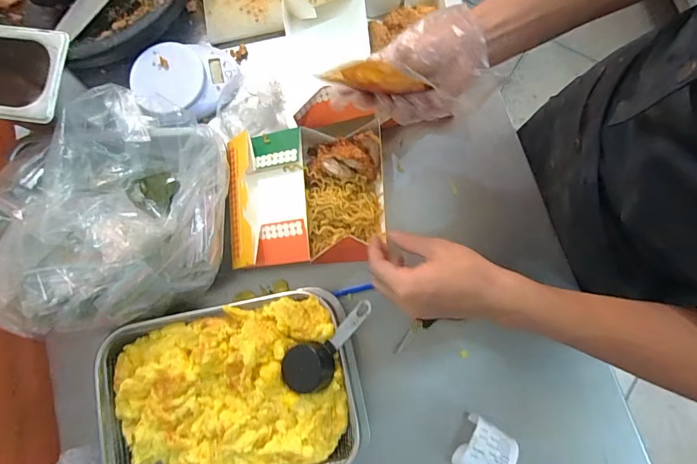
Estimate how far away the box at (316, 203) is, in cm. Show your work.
Opposite edges: (228, 194), (383, 194)
Physical span ≈ 20.1 cm
Span in the image = 383 - 228 = 155 px
Focal length ≈ 410 px
Distance from the camera = focal length × physical span / span in the image = 410 × 20.1 / 155 = 53.2 cm
